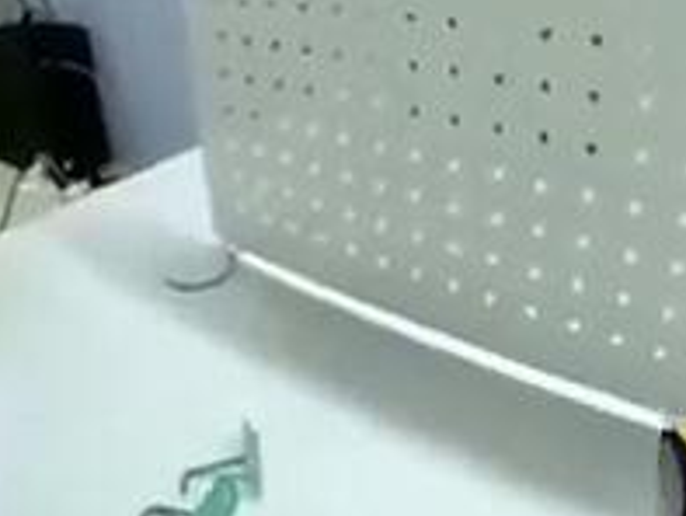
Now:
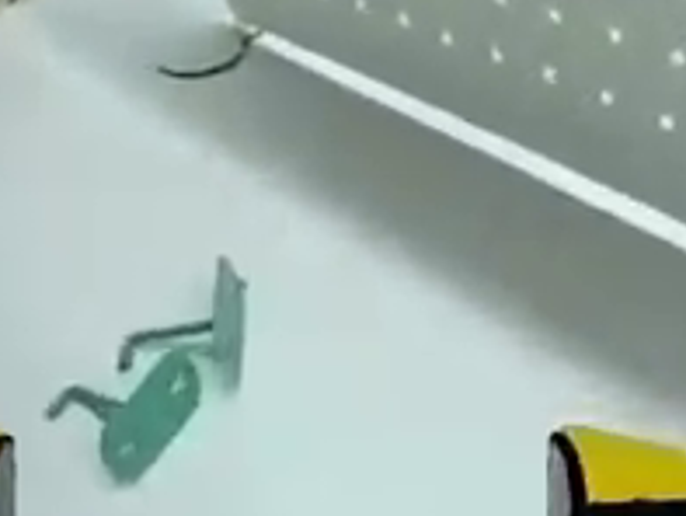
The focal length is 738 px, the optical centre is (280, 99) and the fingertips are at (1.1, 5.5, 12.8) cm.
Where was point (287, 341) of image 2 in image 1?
[293, 471]
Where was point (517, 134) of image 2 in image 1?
[456, 333]
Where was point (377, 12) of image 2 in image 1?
[339, 246]
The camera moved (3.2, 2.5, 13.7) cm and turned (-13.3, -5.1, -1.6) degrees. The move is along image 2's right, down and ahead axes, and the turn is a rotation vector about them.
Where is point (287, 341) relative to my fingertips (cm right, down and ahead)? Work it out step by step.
Same point in image 1: (293, 471)
Lens distortion: too large to triangulate
Estimated depth ≈ 23.8 cm
Right of the camera ≈ 0.2 cm
Down from the camera ≈ 8.1 cm
Offset = (right, down, depth) − fingertips = (0.2, 8.1, 23.8) − (1.1, 5.5, 12.8) = (-0.9, 2.6, 11.0) cm
Would closing now pinch that exact spot? no
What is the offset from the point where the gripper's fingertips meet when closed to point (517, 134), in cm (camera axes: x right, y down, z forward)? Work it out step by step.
Same point in image 1: (456, 333)
Lens distortion: too large to triangulate
Estimated depth ≈ 30.0 cm
Right of the camera ≈ 10.0 cm
Down from the camera ≈ 1.5 cm
Offset = (right, down, depth) − fingertips = (10.0, 1.5, 30.0) − (1.1, 5.5, 12.8) = (8.9, -4.0, 17.2) cm
Would closing now pinch that exact spot? no
